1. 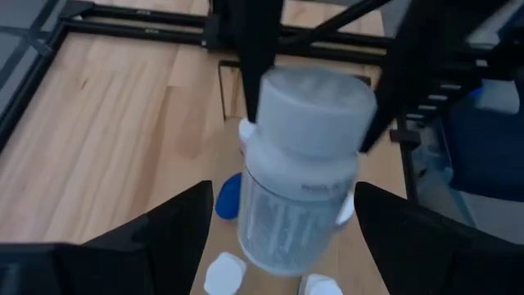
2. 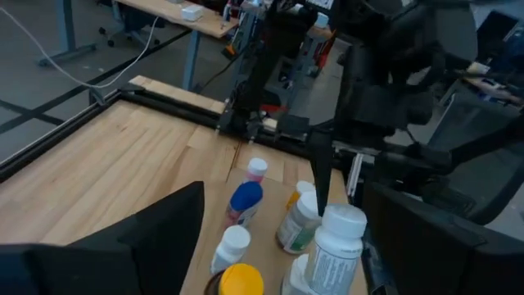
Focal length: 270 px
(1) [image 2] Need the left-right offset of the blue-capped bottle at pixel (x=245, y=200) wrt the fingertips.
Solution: Left: 4.3 cm.
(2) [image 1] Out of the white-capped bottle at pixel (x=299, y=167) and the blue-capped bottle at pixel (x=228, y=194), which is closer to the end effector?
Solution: The white-capped bottle.
